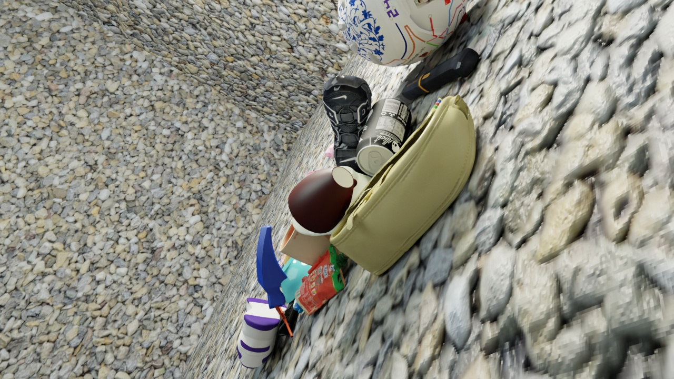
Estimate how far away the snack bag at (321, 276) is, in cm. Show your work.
Edges: (346, 256), (300, 308)
True span ≈ 11.9 cm
Apparent span = √((346 − 300)² + (308 − 256)²) = 69 px
Focal length ≈ 480 px
Distance = focal length × true span ÷ apparent span = 480 × 11.9 ÷ 69 = 82.8 cm
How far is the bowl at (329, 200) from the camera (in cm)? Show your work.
Edges: (346, 166), (300, 230)
True span ≈ 13.6 cm
Apparent span = √((346 − 300)² + (230 − 166)²) = 79 px
Distance = focal length × true span ÷ apparent span = 480 × 13.6 ÷ 79 = 82.6 cm
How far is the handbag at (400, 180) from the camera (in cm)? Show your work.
Edges: (472, 117), (351, 260)
True span ≈ 24.8 cm
Apparent span = √((472 − 351)² + (260 − 117)²) = 187 px
Distance = focal length × true span ÷ apparent span = 480 × 24.8 ÷ 187 = 63.7 cm
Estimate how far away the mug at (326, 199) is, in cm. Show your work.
Edges: (346, 169), (299, 225)
True span ≈ 10.9 cm
Apparent span = √((346 − 299)² + (225 − 169)²) = 73 px
Distance = focal length × true span ÷ apparent span = 480 × 10.9 ÷ 73 = 71.7 cm
